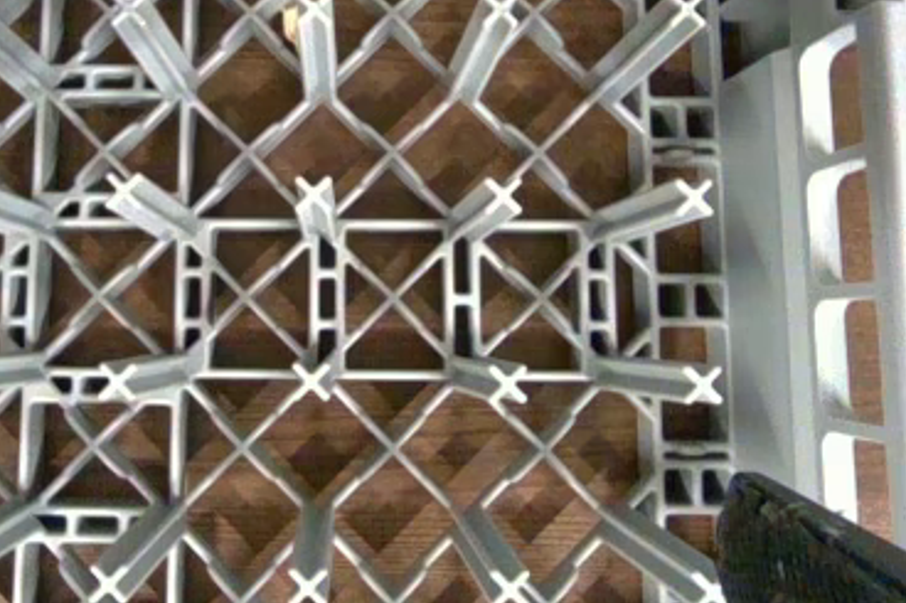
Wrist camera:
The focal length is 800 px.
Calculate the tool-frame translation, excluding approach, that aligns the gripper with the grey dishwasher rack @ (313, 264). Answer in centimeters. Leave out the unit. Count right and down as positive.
(-0.8, 6.7)
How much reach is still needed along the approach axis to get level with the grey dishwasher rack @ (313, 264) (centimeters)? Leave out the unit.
19.3
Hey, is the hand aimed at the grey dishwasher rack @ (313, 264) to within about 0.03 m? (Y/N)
N
